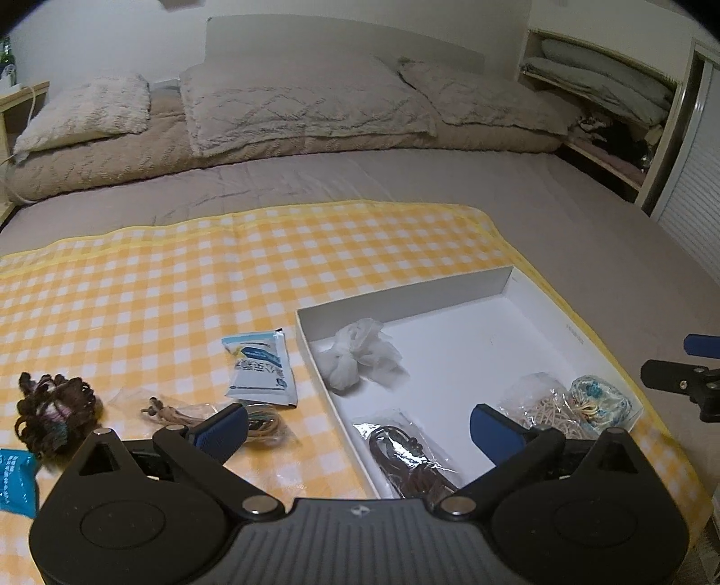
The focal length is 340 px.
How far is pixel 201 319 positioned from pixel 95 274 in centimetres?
21.5

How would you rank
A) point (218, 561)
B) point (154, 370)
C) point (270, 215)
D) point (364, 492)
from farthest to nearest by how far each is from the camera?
point (270, 215) > point (154, 370) > point (364, 492) > point (218, 561)

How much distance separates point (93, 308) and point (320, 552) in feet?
1.491

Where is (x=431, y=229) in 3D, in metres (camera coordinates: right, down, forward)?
(0.126, -0.174, 0.564)

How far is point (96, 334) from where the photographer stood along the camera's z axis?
314mm

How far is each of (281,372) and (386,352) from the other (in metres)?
0.105

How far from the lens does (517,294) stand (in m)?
0.440

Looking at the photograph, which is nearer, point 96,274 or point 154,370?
point 154,370

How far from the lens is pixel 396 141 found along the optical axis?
85.0cm

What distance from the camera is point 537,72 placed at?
1054mm

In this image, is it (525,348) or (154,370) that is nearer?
(154,370)

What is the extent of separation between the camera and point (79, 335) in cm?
30.4

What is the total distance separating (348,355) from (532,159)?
116.5 centimetres

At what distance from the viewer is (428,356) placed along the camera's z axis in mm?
362

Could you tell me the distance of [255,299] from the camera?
396mm

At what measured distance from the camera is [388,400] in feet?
1.041

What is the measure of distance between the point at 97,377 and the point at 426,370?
0.360 meters

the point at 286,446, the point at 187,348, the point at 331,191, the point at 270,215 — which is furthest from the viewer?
the point at 331,191

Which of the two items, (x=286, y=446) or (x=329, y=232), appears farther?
(x=329, y=232)

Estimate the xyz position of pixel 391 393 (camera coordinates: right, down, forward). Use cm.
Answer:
(3.1, 6.4, 32.3)

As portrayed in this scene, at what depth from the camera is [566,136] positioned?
110.4cm

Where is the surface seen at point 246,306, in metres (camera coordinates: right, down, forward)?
(-0.137, -0.027, 0.388)

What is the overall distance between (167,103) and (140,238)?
1.702 feet
